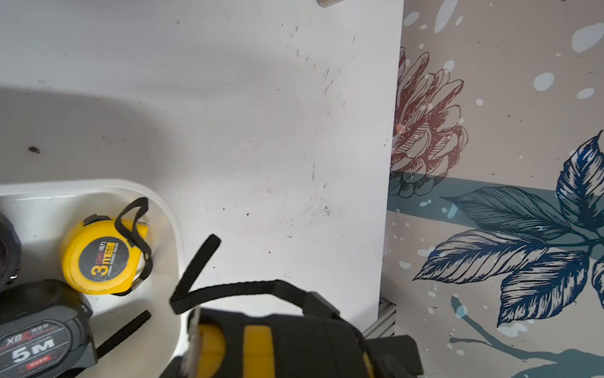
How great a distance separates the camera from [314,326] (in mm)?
88

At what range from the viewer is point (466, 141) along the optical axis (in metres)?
0.546

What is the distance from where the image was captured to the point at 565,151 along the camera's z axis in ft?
1.493

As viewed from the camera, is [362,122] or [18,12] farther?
[362,122]

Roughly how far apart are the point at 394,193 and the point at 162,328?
1.806 feet

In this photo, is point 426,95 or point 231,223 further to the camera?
point 426,95

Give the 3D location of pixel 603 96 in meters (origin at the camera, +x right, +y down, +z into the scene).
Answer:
(0.410, -0.116, 0.421)

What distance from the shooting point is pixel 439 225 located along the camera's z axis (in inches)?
23.61

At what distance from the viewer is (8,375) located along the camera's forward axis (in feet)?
0.538

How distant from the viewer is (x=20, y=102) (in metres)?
0.187

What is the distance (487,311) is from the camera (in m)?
0.557

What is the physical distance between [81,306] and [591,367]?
705mm

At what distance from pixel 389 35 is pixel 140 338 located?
1.763 ft

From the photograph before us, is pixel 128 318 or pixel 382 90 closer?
pixel 128 318

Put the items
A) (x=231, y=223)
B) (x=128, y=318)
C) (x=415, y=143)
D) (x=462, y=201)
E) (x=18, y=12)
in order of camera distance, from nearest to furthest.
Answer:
(x=18, y=12), (x=128, y=318), (x=231, y=223), (x=462, y=201), (x=415, y=143)

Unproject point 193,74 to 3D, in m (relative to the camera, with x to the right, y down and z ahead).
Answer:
(-0.105, -0.102, 0.271)

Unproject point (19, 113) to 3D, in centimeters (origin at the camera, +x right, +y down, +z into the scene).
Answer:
(-19.7, -4.9, 18.7)

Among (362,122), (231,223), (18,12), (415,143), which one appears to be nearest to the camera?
(18,12)

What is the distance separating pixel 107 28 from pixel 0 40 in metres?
0.067

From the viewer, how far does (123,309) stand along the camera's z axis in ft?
0.801

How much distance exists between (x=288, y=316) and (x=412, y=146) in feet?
1.946

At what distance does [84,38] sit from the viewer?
209mm

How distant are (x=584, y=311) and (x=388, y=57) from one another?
49.3 cm
